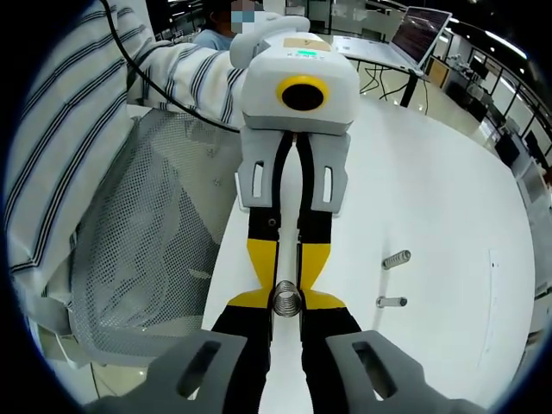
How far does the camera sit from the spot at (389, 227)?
It's 9.9 inches away.
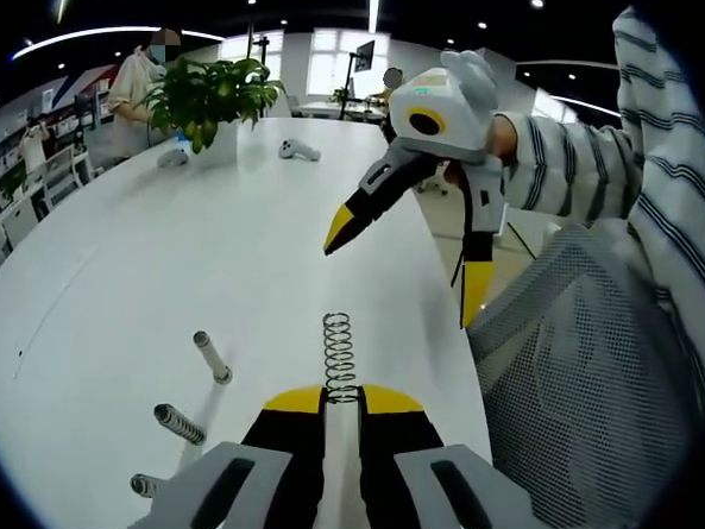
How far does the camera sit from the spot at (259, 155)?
It's 26.9 inches away.
